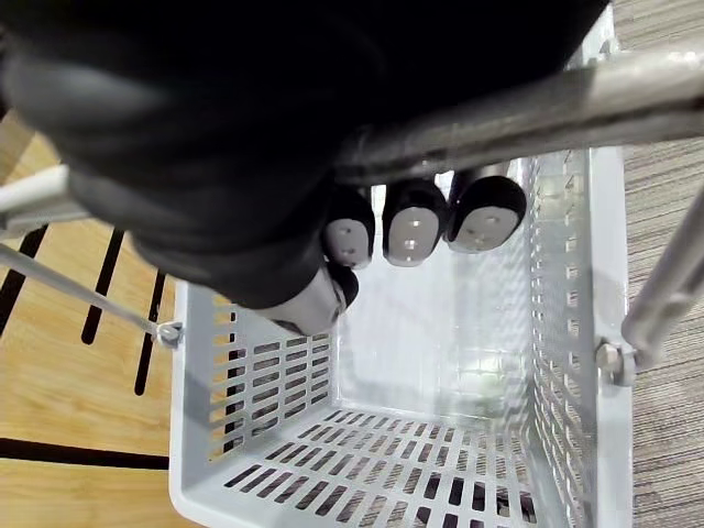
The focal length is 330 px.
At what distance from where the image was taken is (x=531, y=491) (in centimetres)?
22.7

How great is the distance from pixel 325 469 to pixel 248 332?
0.425 feet

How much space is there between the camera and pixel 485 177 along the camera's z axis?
8.9 centimetres

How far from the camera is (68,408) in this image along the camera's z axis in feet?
1.463

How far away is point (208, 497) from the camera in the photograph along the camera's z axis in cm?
23.7

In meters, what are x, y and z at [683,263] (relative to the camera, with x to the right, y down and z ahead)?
(0.069, -0.003, 0.067)

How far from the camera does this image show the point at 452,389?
35.4 centimetres

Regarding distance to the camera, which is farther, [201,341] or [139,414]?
[139,414]

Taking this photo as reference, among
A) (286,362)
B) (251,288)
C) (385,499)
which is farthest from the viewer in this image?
(286,362)

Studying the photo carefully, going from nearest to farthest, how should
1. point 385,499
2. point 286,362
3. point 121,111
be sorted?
point 121,111 < point 385,499 < point 286,362

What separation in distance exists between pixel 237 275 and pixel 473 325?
1.080 ft

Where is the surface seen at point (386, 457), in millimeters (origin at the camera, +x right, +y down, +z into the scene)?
(37, 153, 282)

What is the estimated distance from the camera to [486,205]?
87mm

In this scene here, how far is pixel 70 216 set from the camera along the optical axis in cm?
8.2

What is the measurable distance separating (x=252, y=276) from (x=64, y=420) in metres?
0.544

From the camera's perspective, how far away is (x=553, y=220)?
0.670 feet

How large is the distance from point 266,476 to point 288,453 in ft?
0.106

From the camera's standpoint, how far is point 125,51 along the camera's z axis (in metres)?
0.039

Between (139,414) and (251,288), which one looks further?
(139,414)

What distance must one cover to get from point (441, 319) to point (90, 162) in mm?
355

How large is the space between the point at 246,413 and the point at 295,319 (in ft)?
0.769

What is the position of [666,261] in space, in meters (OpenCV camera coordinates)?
(0.069, -0.003, 0.070)

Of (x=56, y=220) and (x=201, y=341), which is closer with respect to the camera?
(x=56, y=220)
